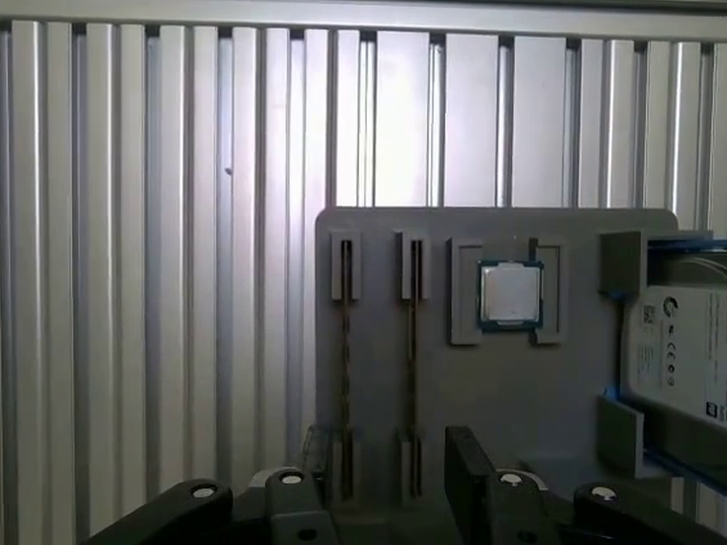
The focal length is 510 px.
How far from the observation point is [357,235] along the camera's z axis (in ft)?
0.859

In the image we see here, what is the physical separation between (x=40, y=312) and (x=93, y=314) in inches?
1.15

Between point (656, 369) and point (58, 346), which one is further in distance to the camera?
point (58, 346)

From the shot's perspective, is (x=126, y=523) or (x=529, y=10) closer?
(x=126, y=523)

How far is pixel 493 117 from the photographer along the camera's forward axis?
0.292 m

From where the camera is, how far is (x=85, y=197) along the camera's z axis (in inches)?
10.98

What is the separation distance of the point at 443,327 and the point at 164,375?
15.9 cm

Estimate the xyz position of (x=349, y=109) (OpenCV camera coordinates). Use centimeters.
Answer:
(-0.8, -9.1, 28.7)

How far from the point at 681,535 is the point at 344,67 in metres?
0.263

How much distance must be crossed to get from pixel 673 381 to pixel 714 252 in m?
0.064

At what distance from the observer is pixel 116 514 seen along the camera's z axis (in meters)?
0.281

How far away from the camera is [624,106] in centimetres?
29.6

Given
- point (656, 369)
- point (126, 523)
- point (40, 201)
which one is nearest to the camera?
point (126, 523)

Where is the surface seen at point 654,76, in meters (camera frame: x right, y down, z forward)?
(0.168, -0.113, 0.297)

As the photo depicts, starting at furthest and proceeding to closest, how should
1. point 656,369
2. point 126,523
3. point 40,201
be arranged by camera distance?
point 40,201 > point 656,369 > point 126,523

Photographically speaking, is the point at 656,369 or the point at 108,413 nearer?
the point at 656,369

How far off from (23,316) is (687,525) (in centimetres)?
31.1

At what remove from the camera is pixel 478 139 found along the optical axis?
0.956 ft

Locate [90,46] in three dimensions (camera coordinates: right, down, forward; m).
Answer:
(-0.151, -0.125, 0.278)

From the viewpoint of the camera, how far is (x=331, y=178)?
0.287 metres

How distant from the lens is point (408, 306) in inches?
11.07

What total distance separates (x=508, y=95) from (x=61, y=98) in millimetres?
250

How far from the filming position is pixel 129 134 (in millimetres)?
280
